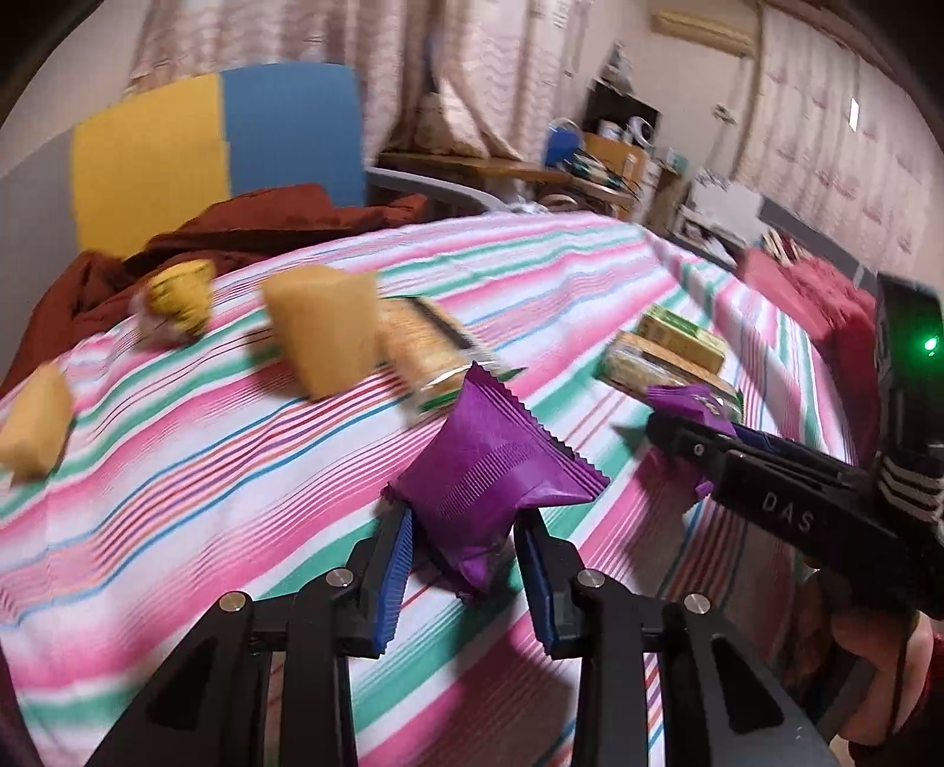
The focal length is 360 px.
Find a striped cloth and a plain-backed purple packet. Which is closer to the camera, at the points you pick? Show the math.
Striped cloth: at (201, 480), depth: about 12.5 cm
Plain-backed purple packet: at (493, 462), depth: about 9.4 cm
Compare the depths: 9.4 < 12.5
Closer to the camera: plain-backed purple packet
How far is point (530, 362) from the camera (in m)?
0.22
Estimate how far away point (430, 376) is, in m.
0.17
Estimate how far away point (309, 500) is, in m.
0.13
